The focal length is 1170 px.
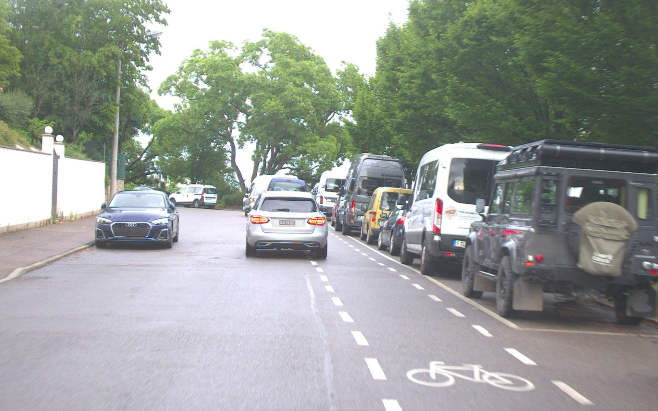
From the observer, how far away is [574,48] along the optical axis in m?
16.4

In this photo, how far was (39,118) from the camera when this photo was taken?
48.7m

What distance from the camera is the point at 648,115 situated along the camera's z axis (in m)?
15.3

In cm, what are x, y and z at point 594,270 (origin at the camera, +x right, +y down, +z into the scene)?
(312, 80, 1373)

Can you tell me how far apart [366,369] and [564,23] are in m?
7.73

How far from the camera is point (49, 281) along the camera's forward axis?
18801 millimetres

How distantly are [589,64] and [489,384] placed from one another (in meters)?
7.46

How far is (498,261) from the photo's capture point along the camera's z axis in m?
16.2

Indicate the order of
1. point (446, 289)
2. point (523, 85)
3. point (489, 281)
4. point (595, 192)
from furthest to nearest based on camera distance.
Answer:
point (523, 85) → point (446, 289) → point (489, 281) → point (595, 192)

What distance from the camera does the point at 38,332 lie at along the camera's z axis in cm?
1244

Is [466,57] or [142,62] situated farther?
[142,62]

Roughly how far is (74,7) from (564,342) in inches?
1996

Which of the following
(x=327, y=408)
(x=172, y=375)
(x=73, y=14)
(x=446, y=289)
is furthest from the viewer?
(x=73, y=14)

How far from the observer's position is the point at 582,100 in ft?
51.9

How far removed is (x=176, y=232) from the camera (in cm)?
2801

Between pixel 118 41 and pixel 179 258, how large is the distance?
3259 cm

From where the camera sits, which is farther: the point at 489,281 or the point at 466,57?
the point at 466,57

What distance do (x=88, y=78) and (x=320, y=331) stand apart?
42716 mm

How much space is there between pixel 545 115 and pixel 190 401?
1728cm

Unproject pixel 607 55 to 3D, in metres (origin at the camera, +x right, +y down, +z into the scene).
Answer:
(3.69, -1.90, 15.43)

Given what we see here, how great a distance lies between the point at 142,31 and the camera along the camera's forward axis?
181 feet

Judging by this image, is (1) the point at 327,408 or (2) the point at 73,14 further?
(2) the point at 73,14

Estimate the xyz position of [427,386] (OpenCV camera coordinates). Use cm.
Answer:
(79, 144, 920)
